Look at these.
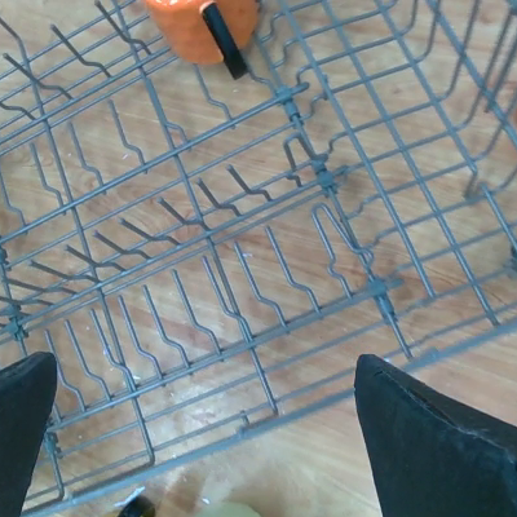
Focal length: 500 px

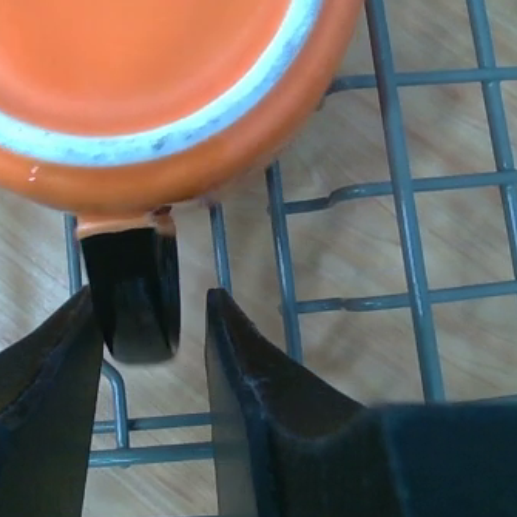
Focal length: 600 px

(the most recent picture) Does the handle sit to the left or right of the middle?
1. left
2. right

1

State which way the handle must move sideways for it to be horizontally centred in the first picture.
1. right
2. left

1

